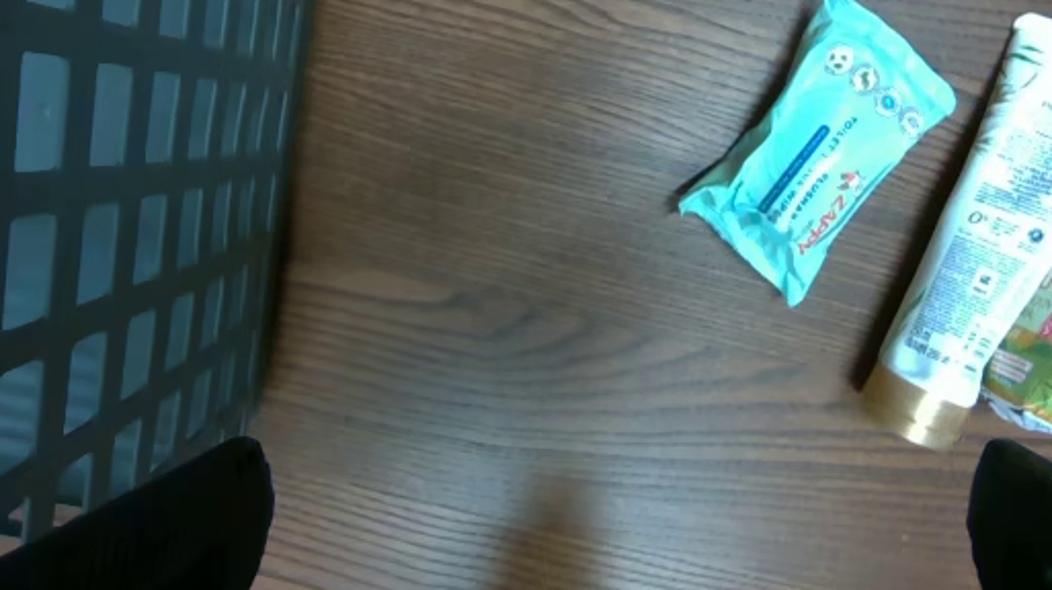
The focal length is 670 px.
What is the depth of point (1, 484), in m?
0.157
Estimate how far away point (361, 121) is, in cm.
33.5
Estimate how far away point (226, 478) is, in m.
0.085
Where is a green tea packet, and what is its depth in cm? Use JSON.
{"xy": [1050, 369], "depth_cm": 30.2}
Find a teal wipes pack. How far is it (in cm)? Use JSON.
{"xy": [778, 197], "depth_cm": 31.0}
